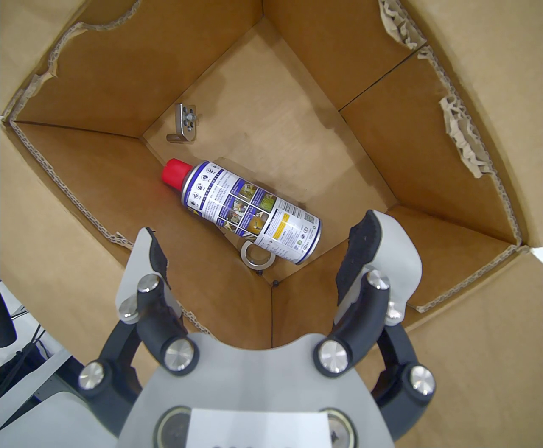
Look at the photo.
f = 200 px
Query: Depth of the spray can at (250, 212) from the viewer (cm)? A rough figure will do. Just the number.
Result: 22
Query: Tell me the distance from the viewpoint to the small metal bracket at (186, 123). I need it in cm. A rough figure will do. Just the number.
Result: 24
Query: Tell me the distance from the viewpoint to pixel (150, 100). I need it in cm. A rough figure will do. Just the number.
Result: 22
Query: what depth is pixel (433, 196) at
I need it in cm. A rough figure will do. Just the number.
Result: 18
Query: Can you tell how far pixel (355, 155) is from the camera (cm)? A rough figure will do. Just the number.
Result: 26
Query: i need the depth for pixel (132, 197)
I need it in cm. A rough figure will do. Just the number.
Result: 18
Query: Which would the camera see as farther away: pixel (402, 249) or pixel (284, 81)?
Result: pixel (284, 81)
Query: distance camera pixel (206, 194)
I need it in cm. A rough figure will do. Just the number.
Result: 22
